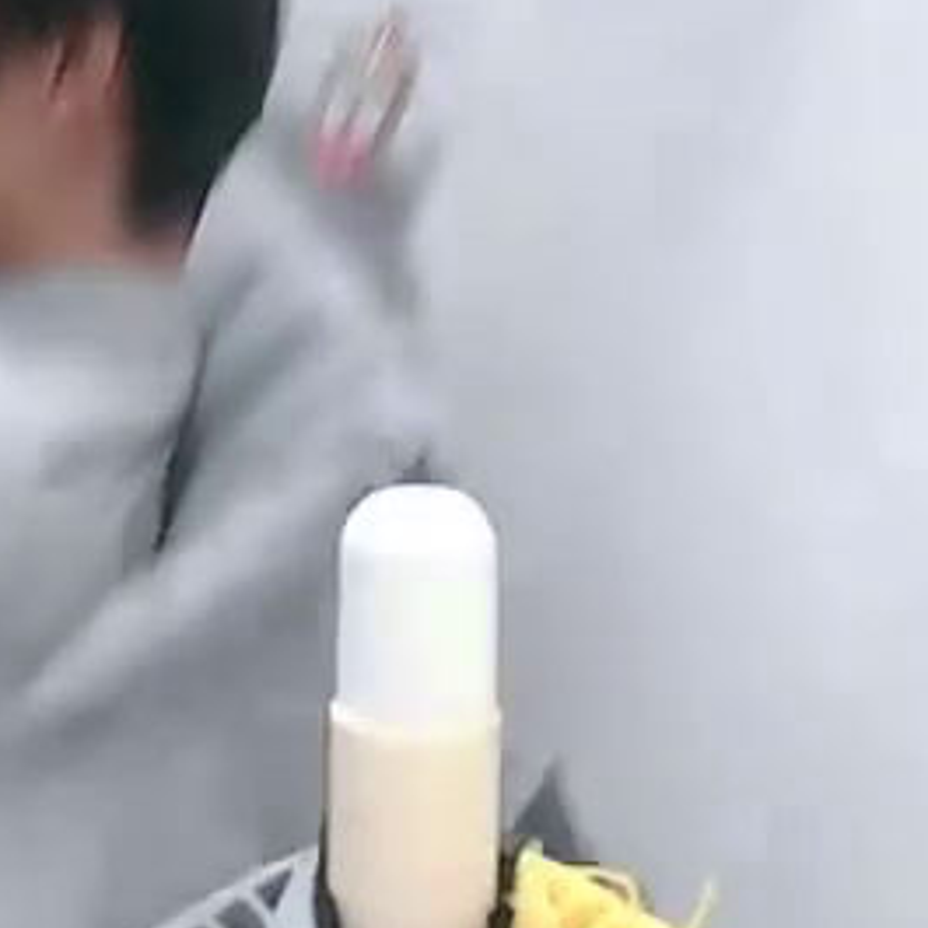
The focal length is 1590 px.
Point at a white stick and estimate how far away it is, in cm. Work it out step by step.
Position in the image: (411, 803)
Endpoints: (333, 897), (491, 899)
Size in the image = √((491 − 333)² + (899 − 897)²) = 158 px
True size ≈ 1.3 cm
Distance from the camera = focal length × true size ÷ size in the image = 1590 × 1.3 ÷ 158 = 13.1 cm
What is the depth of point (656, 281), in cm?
138.3
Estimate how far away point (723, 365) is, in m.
1.261
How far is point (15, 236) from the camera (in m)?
0.692
